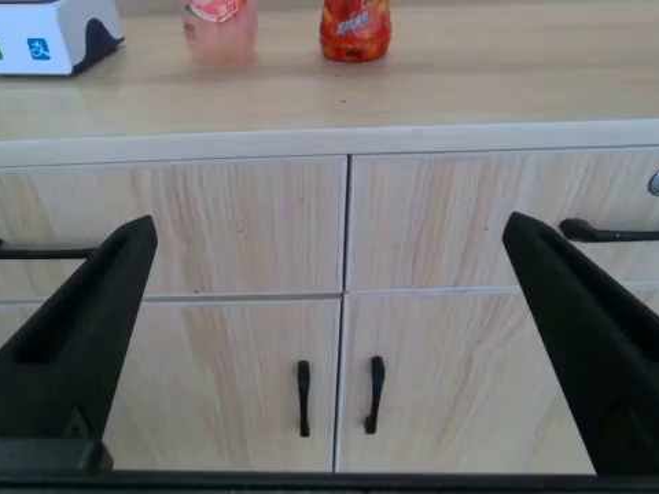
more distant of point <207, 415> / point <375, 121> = point <207, 415>
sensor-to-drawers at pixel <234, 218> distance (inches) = 13.0
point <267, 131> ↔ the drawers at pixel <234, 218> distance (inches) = 2.9
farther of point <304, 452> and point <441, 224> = point <304, 452>
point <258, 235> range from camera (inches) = 13.5
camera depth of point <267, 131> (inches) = 11.6
